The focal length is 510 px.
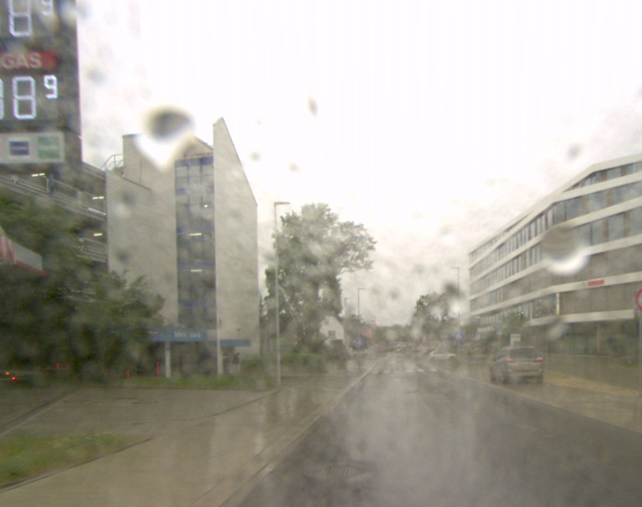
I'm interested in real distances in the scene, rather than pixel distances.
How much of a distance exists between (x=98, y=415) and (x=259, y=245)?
4257 centimetres

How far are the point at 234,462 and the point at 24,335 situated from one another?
22.2m

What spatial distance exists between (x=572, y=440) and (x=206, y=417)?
8.86 meters

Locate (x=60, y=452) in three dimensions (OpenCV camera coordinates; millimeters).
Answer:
(-3582, 2766, 7088)

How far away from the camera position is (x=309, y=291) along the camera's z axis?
1834 inches

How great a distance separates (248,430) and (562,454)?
6.51m

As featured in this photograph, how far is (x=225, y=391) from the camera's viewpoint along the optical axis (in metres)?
21.7

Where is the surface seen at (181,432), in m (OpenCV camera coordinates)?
(-2.99, 3.85, 10.82)

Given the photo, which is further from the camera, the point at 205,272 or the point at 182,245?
the point at 182,245

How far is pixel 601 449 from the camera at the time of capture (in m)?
7.43

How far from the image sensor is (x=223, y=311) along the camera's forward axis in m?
42.2

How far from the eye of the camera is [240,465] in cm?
730

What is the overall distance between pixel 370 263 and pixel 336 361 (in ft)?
44.3

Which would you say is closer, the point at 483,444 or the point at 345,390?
the point at 483,444

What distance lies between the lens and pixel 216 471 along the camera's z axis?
22.7ft

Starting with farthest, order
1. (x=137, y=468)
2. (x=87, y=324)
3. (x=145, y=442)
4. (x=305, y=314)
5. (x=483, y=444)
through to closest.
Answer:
(x=305, y=314) → (x=87, y=324) → (x=145, y=442) → (x=483, y=444) → (x=137, y=468)

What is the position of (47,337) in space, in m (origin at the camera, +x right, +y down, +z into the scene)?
(-13.27, 4.28, 26.32)

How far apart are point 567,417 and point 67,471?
10.4m

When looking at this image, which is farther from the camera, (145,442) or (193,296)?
(193,296)

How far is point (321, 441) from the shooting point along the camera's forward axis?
9334mm

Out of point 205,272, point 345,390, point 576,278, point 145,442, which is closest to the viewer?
point 145,442

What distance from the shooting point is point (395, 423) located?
1149 cm

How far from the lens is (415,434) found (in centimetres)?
997
